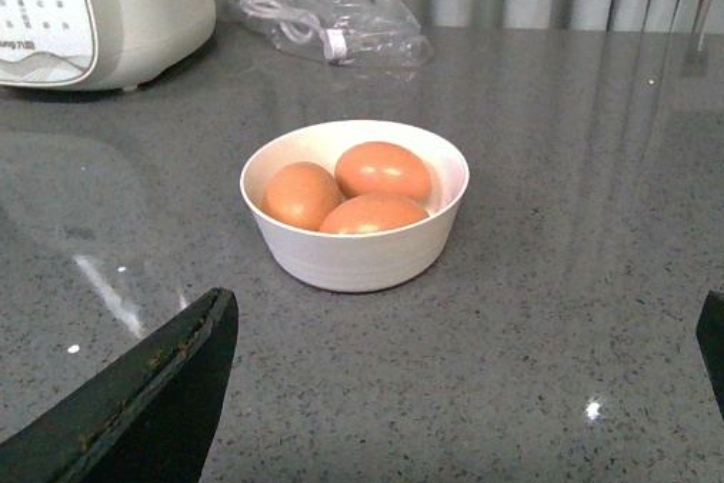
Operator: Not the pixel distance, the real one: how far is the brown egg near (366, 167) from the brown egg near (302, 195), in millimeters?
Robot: 45 millimeters
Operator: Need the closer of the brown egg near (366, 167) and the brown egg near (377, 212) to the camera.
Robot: the brown egg near (377, 212)
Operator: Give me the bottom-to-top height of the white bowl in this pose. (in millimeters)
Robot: 46 millimeters
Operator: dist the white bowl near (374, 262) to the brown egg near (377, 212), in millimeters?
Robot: 24 millimeters
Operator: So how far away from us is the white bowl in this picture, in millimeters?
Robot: 266 millimeters
